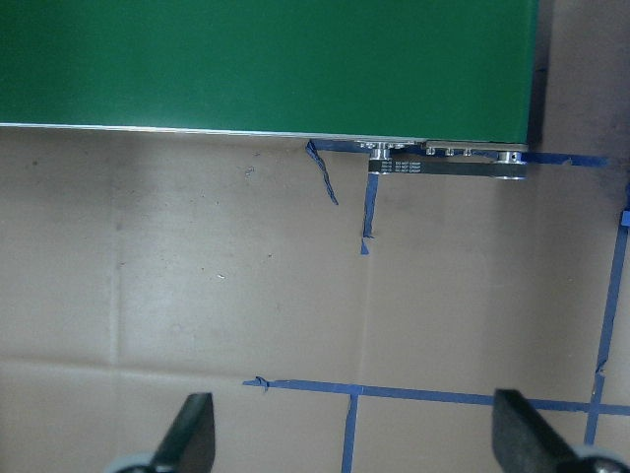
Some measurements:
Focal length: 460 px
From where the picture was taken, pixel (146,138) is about 44.0 cm away.
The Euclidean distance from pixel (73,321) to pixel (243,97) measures 29.4 cm.
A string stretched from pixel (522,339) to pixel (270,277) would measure 25.4 cm.
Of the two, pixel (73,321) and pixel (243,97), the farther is pixel (73,321).
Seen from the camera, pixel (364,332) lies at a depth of 45.4 cm.
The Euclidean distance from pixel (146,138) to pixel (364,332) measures 28.4 cm.
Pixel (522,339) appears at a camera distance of 44.8 cm.
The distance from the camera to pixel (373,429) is 46.6 cm.
